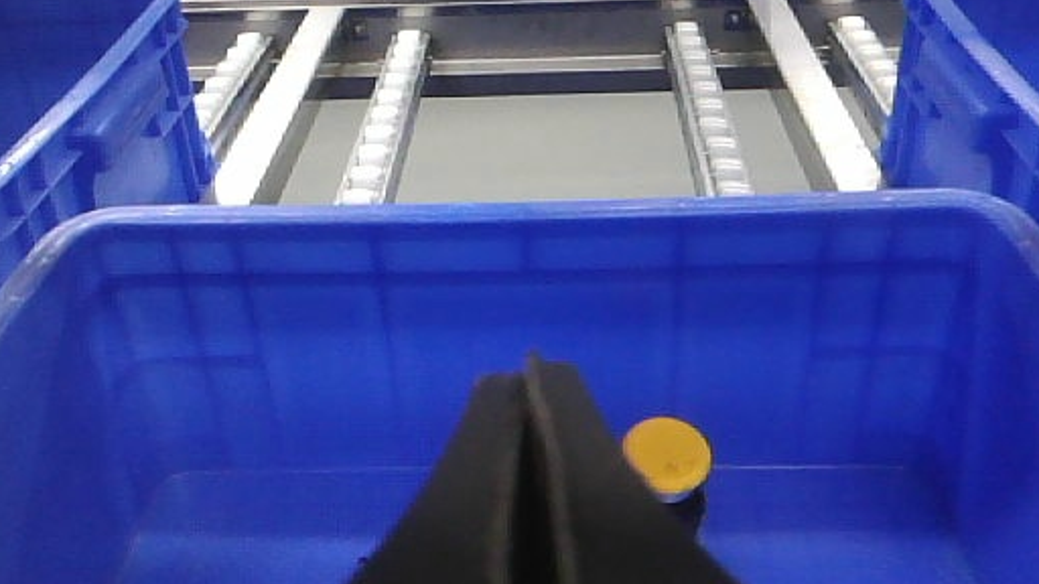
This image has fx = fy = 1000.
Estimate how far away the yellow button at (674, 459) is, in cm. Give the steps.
Real span ≈ 3.7 cm
Endpoints: (639, 424), (699, 484)
Apparent span = √((699 − 639)² + (484 − 424)²) = 85 px
Distance = focal length × real span / apparent span = 1000 × 3.7 / 85 = 43.5 cm
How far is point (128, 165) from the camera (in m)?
0.647
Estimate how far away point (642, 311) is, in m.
0.473
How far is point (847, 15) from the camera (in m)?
1.085
